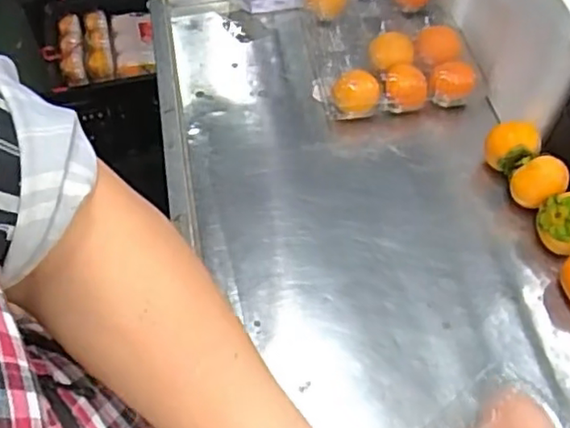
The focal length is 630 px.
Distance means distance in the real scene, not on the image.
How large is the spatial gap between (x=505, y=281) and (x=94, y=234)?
398 millimetres

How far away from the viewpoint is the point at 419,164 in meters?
0.65

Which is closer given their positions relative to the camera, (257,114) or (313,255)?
(313,255)

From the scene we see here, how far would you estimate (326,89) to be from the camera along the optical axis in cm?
69.2

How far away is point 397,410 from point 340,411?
0.149 feet

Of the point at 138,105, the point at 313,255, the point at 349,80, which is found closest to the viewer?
the point at 313,255

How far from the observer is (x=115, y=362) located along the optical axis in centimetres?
33.4

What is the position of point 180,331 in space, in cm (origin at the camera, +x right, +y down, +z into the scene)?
(-5.3, 6.0, 32.6)

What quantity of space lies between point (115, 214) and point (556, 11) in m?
0.42

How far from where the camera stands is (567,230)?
1.812ft

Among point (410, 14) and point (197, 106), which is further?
point (410, 14)

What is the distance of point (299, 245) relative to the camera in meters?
0.59

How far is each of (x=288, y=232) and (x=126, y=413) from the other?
0.25 meters

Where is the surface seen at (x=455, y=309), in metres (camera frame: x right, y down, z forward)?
(0.149, 0.083, 0.553)

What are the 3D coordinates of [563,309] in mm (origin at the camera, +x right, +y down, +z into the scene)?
(246, 85, 557)

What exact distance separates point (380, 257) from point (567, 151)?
20.5 cm

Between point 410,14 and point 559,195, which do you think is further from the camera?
point 410,14

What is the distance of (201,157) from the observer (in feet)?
2.15

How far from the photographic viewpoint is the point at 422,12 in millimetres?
768

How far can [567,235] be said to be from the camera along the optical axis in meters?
0.55

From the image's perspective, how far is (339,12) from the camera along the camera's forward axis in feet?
2.44

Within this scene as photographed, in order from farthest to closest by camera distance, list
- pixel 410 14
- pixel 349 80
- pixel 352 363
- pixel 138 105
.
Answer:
pixel 138 105
pixel 410 14
pixel 349 80
pixel 352 363

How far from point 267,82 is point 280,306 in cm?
27.9
